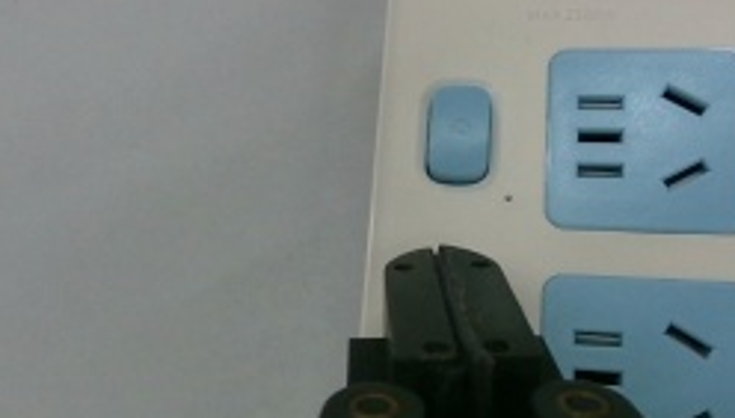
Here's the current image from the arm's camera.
Looking at this photo, is the spot at pixel 416,294 or the spot at pixel 523,13 farther from where the picture was taken?
the spot at pixel 523,13
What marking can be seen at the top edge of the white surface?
There is a line of faint, hard-to-read lettering.
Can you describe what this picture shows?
A black gripper is over a white power strip with a blue switch and blue sockets, which rests on a plain grey surface.
Tell me how far into the scene the blue switch button seen at 460,134 sits, measured from the camera. Report lengths in cm. Roughly is fine.
12 cm
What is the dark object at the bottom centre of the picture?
It is a black gripper with its two fingers close together.
